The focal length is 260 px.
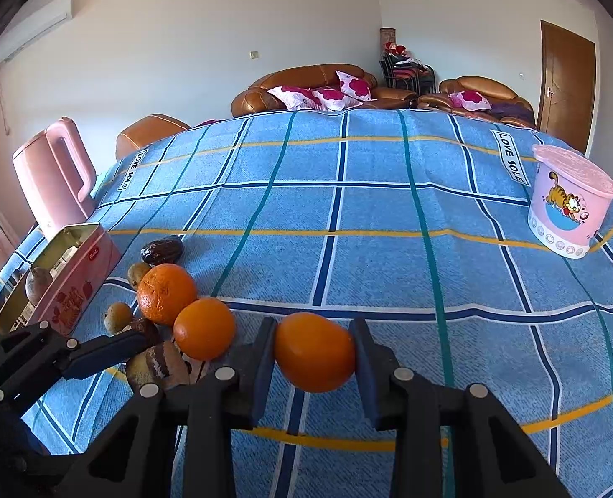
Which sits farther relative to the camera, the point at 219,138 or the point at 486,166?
the point at 219,138

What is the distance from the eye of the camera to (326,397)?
0.383ft

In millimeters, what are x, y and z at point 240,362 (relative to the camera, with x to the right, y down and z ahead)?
(-24, 40, 83)

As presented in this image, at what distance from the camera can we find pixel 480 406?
0.05m

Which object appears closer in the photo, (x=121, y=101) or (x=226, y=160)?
(x=226, y=160)

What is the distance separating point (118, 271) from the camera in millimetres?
218

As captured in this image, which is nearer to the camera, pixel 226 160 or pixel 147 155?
pixel 226 160

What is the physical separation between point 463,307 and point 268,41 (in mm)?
3068

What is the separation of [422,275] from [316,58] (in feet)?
11.15

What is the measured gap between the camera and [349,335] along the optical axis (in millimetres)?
103

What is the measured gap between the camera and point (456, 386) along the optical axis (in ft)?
0.34

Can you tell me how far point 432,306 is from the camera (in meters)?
0.14

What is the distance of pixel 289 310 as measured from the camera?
0.16 m

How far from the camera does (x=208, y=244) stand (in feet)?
0.75

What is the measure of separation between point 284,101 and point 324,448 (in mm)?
2396

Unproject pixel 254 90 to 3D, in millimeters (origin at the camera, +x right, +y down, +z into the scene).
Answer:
(-511, -1543, 2114)

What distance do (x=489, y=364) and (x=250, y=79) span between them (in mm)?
2898

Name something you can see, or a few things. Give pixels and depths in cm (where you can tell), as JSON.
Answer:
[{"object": "lidded pink tub", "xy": [570, 207]}, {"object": "blue checked cloth", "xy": [350, 205], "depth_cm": 23.9}]
